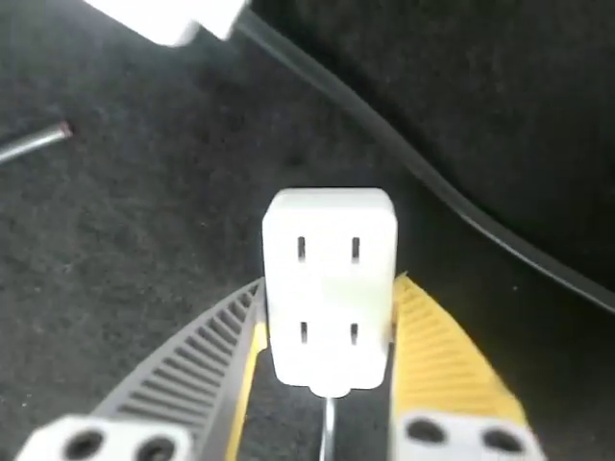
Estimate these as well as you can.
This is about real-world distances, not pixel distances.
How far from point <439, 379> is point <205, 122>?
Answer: Around 86 mm, point to point.
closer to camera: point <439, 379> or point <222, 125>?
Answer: The nearer one is point <439, 379>.
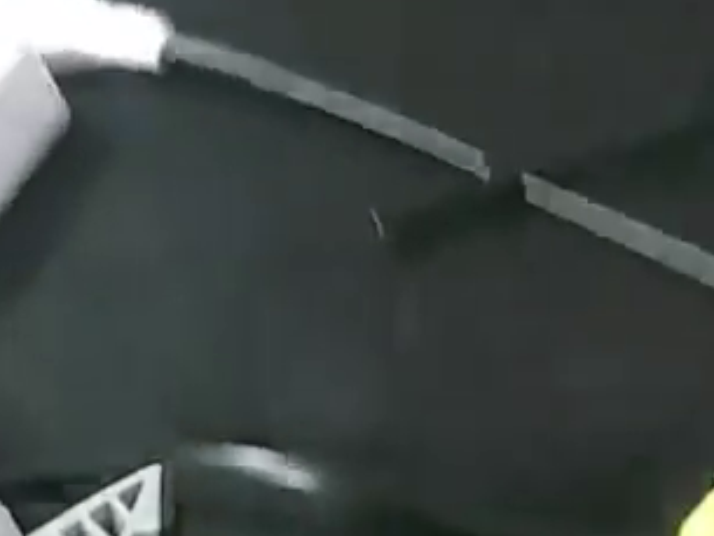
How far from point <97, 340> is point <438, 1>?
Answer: Around 103 mm, point to point.
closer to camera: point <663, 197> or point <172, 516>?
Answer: The nearer one is point <172, 516>.
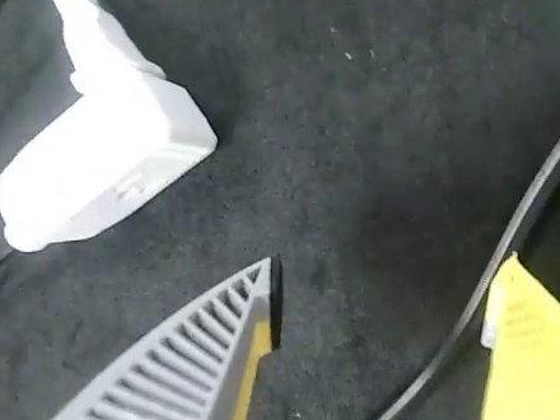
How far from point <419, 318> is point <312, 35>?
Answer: Around 79 mm, point to point.
